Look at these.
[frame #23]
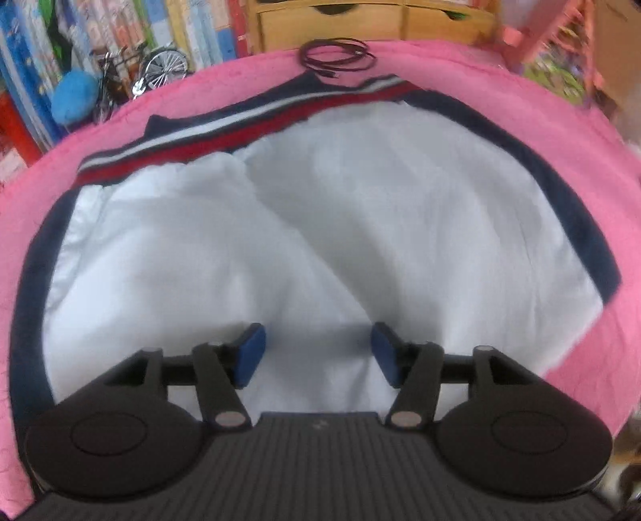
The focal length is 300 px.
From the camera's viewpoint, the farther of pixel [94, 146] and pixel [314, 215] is pixel [94, 146].
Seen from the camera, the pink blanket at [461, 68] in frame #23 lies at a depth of 0.353 meters.
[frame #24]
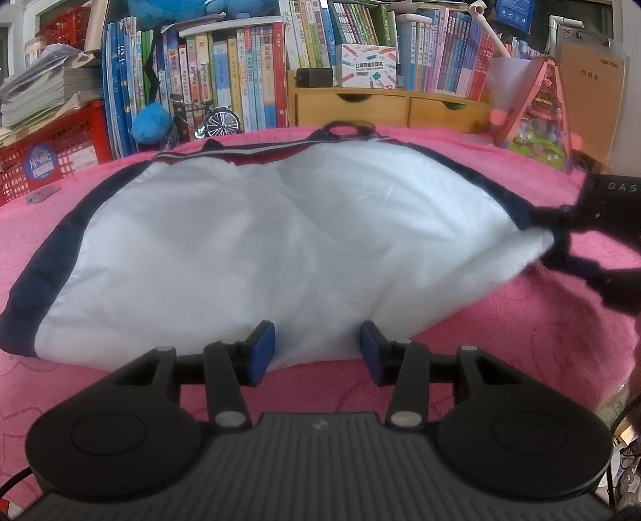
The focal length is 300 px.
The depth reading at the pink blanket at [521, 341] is 0.160 meters.
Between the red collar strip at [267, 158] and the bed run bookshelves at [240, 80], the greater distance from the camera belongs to the bed run bookshelves.
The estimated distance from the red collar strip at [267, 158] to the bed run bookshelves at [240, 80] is 0.293 meters.
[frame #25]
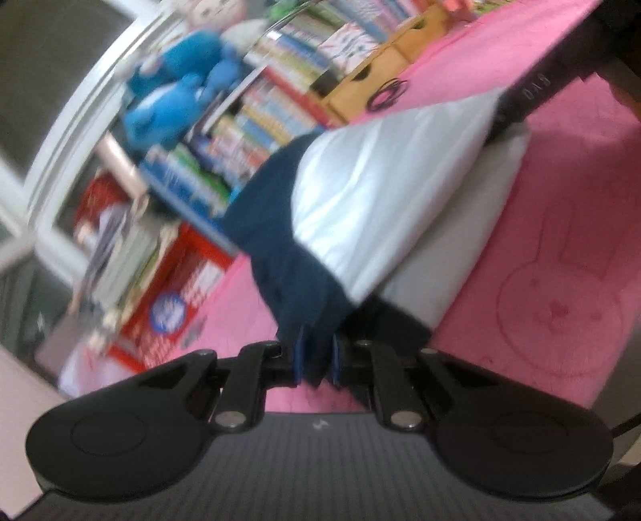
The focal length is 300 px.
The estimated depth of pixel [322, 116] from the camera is 0.586 meters.
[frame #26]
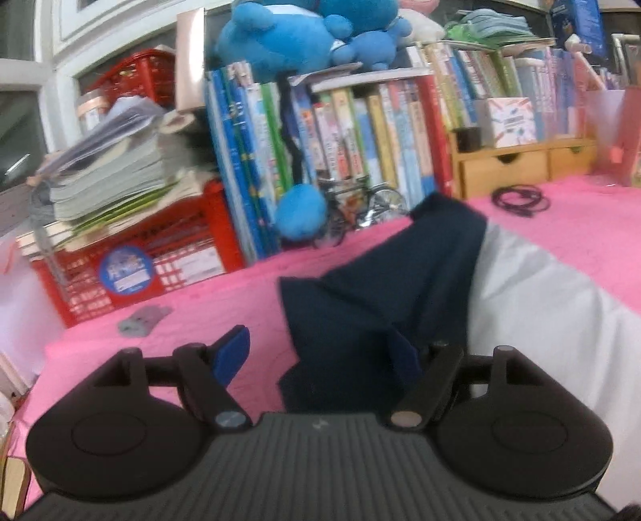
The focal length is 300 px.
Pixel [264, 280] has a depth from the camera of 0.383 meters.
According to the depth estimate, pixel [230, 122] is 0.353 meters from the camera.
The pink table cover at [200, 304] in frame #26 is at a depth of 0.365 meters.
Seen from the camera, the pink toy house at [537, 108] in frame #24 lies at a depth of 0.423 meters.
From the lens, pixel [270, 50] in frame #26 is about 0.337 meters away.
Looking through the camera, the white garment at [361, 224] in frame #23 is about 0.174 meters away.
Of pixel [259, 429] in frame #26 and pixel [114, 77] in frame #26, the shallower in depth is pixel [259, 429] in frame #26.
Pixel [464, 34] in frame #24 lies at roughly 0.494 meters from the camera.
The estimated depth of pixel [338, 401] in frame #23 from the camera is 0.135 meters.
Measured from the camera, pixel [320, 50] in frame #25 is 0.545 meters away.
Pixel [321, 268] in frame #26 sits 0.381 meters from the camera.
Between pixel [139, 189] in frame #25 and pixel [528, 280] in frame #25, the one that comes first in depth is pixel [528, 280] in frame #25.
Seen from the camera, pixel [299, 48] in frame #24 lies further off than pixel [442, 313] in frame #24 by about 0.332 meters.
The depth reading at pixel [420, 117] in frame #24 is 0.566 meters.
